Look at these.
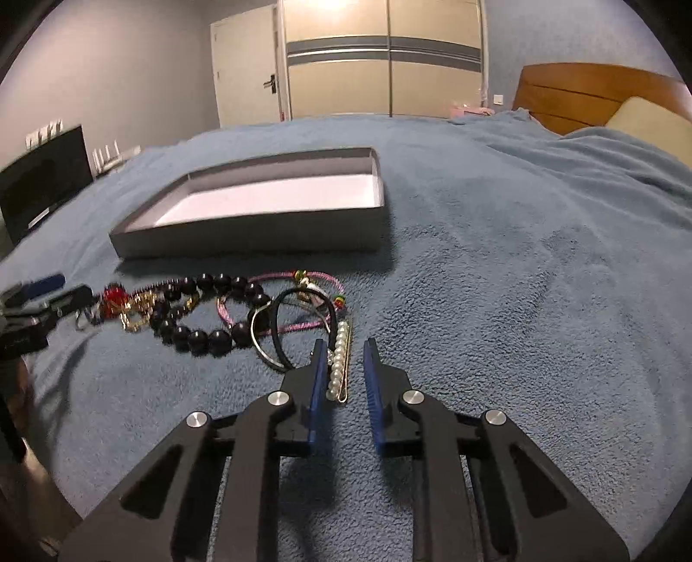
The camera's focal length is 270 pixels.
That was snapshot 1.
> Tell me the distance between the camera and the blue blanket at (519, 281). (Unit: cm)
17.1 cm
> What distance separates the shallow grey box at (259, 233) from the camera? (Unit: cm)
20.4 cm
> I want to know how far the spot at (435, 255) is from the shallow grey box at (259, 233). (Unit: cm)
14.1 cm
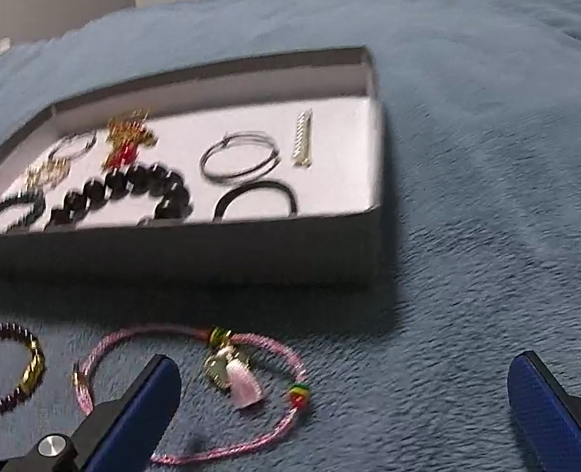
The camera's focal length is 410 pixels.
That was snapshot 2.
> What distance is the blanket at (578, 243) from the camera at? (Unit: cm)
15.1 cm
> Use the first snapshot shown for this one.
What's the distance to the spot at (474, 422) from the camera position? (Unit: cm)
6.5 cm
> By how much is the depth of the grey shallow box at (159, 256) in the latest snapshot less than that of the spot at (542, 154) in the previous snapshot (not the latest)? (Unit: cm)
27.5 cm
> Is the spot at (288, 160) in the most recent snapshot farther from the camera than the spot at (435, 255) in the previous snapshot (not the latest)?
Yes
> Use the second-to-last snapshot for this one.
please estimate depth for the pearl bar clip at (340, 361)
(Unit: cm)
12.7 cm
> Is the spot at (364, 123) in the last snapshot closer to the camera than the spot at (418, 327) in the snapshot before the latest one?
No
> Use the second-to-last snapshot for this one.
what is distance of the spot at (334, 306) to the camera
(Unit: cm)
16.6 cm
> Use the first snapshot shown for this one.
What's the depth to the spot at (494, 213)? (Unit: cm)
24.2 cm
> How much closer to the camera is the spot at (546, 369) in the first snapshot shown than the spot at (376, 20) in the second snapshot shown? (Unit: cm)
44.3 cm
